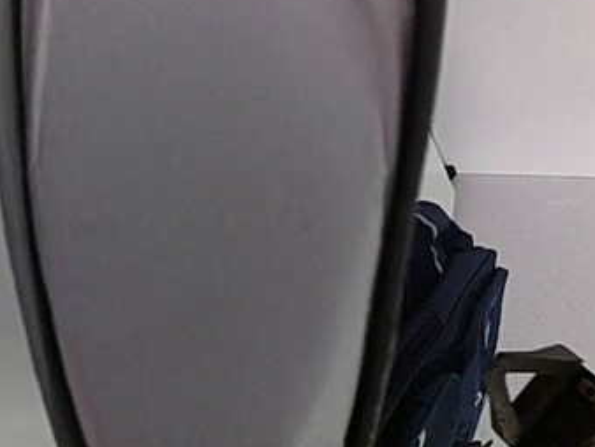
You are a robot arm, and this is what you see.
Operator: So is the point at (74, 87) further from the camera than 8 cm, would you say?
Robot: no
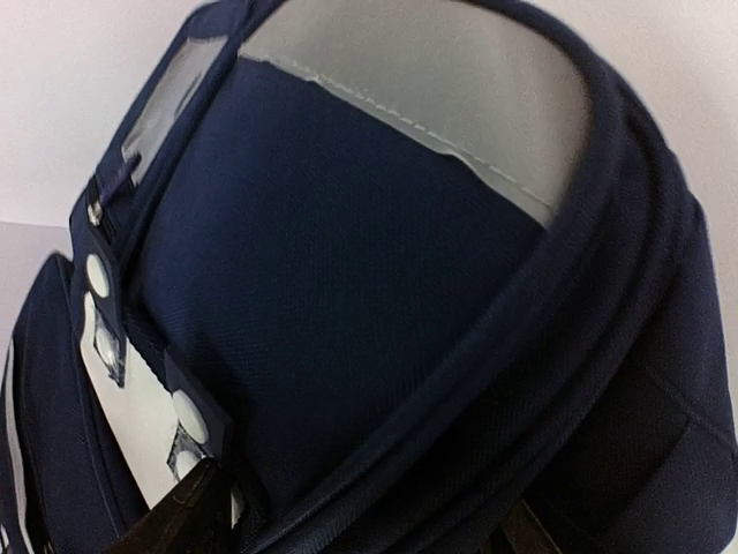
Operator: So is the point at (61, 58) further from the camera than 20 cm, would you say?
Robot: yes
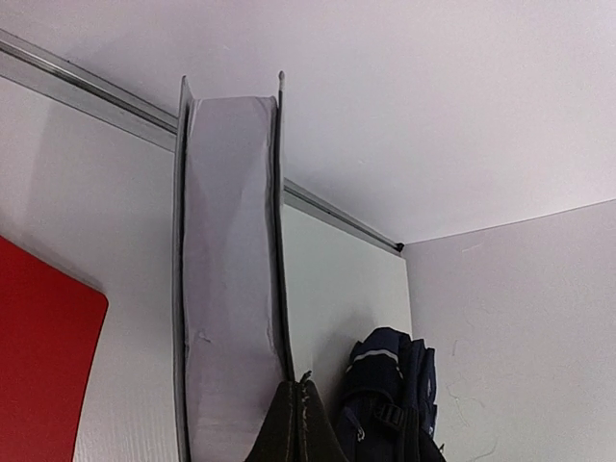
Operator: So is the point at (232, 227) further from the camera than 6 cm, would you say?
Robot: yes
